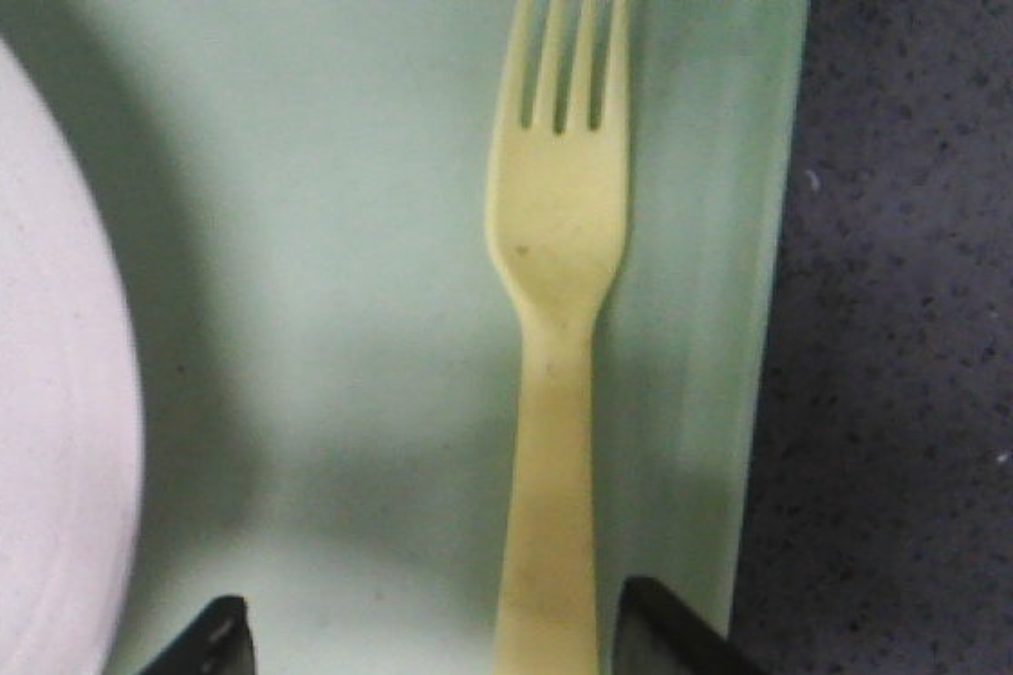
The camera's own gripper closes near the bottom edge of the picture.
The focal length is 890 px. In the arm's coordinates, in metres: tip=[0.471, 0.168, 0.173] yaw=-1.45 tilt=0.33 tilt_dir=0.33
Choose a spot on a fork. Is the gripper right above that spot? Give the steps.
Fork: pixel (557, 170)
Where the gripper would land: (468, 573)
Error right in the image: about 0.017 m
Error up in the image: about 0.072 m
Image right, in the arm's axes = (cos(yaw), sin(yaw)) = (cos(-1.45), sin(-1.45)) = (0.121, -0.993)
Image up, in the arm's axes = (-sin(yaw), cos(yaw)) = (0.993, 0.121)
Move = error right * image right + error up * image up = 0.017 * (0.121, -0.993) + 0.072 * (0.993, 0.121) = (0.074, -0.008) m
Goal = tip + move = (0.471, 0.168) + (0.074, -0.008) = (0.545, 0.160) m
Length of the move = sqrt(0.074^2 + (-0.008)^2) = 0.074 m
Lined up (within 0.02 m)? 0.074 >= 0.02, so no
